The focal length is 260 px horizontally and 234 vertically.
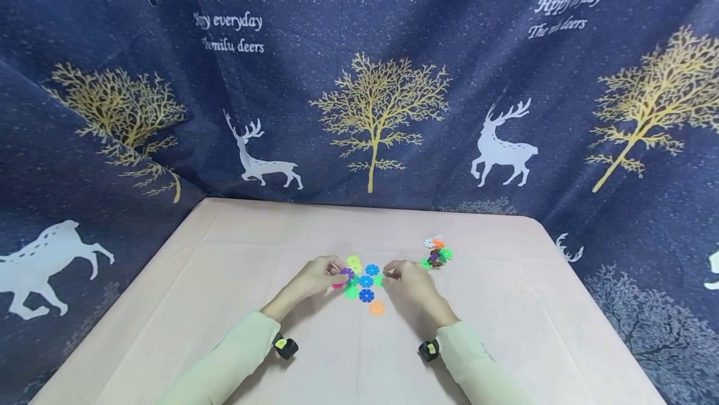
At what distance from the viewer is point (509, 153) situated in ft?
2.143

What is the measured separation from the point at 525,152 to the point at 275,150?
60.4 cm

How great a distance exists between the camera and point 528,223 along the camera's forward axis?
0.766m

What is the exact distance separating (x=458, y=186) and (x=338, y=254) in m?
0.389

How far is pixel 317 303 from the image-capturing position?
543 millimetres

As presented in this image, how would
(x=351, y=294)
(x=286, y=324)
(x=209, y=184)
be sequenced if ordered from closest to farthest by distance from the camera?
1. (x=286, y=324)
2. (x=351, y=294)
3. (x=209, y=184)

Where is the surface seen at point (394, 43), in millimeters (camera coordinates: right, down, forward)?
(58, -311, 463)

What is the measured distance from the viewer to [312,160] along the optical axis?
65.4 cm

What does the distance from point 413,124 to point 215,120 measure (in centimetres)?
46.7

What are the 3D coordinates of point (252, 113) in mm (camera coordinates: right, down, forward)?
(-229, -210, 554)

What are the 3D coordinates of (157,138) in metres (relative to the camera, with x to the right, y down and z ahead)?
(-0.442, -0.156, 0.573)

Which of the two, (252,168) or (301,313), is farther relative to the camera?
(252,168)

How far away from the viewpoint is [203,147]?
67.0 centimetres

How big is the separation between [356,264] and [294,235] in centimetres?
19.4

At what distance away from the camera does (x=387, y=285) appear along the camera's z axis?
562 mm

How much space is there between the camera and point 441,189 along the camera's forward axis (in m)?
0.740

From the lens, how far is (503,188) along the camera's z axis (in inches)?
28.61

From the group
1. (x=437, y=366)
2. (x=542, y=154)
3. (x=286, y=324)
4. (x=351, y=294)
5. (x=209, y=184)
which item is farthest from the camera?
(x=209, y=184)

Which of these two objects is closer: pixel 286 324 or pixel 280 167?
pixel 286 324

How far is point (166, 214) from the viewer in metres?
0.634

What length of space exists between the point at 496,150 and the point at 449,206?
213 mm

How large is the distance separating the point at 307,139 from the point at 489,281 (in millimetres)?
542

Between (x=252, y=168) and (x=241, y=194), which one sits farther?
(x=241, y=194)
